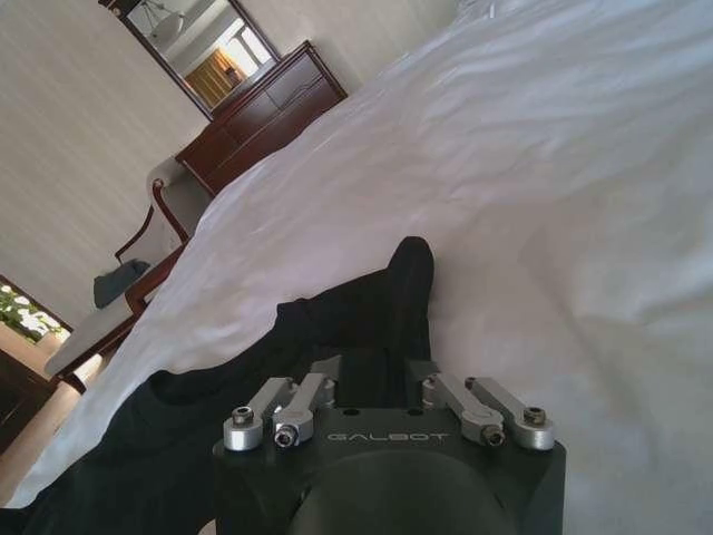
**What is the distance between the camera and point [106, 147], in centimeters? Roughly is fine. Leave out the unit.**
315

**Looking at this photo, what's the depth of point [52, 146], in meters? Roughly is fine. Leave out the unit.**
3.13

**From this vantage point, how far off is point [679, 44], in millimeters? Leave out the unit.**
336

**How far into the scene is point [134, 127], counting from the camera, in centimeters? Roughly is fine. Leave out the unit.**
310

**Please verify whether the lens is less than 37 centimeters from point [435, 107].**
No.

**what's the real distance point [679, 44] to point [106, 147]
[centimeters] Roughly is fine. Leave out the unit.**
355

